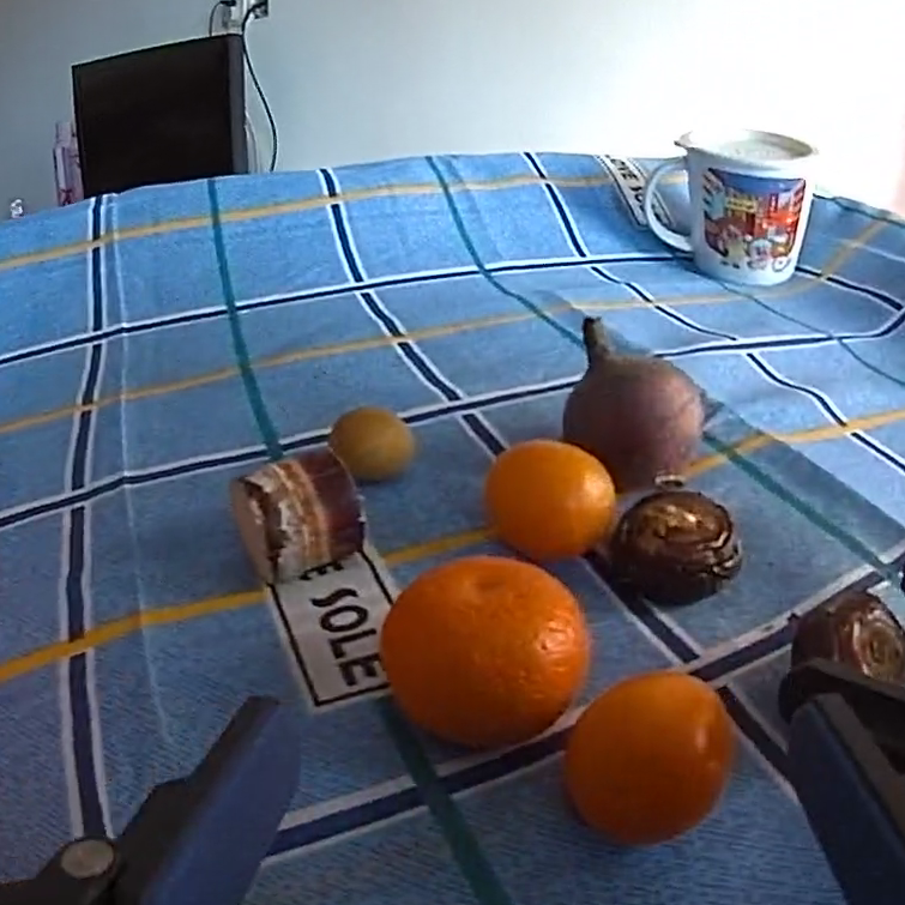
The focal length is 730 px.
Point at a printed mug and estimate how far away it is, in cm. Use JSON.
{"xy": [746, 212], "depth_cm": 43.8}
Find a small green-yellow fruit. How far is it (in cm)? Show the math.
Location: (373, 440)
Opposite edges: (345, 414), (402, 471)
Apparent size = √((402 - 345)² + (471 - 414)²) = 81 px
Real size ≈ 2.8 cm
Distance = focal length × real size / apparent size = 730 × 2.8 / 81 = 25.2 cm
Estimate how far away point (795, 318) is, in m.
0.425
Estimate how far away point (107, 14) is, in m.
1.553
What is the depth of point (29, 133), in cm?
201.3
